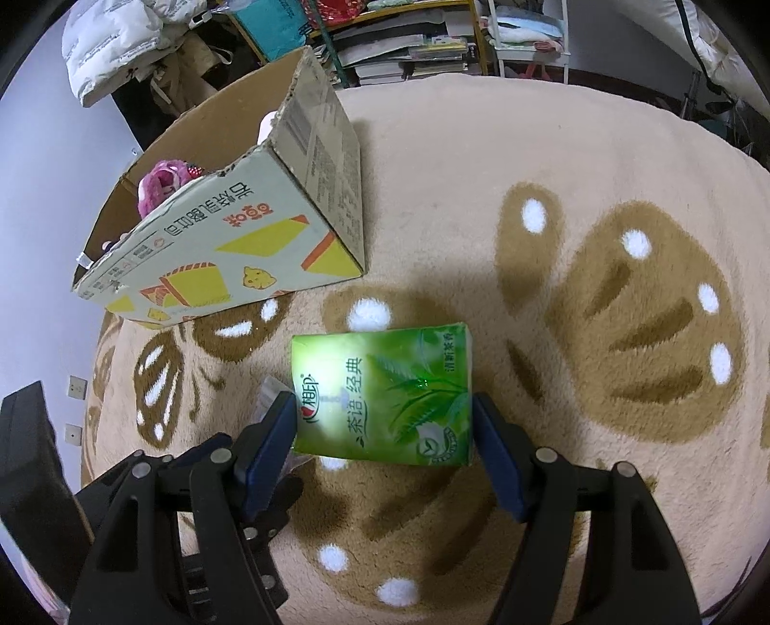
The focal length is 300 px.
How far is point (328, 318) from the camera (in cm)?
19.1
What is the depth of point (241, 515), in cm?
6.0
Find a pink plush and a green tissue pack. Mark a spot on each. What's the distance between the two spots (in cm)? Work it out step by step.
Pink plush: pixel (167, 176), depth ≈ 17.0 cm
Green tissue pack: pixel (389, 395), depth ≈ 10.5 cm
Gap in the image plane ≈ 22.6 cm
Depth gap = 17.0 - 10.5 = 6.5 cm
Total distance = sqrt(gap in the image plane^2 + depth gap^2) = sqrt(22.6^2 + 6.5^2) = 23.5 cm
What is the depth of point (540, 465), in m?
0.07
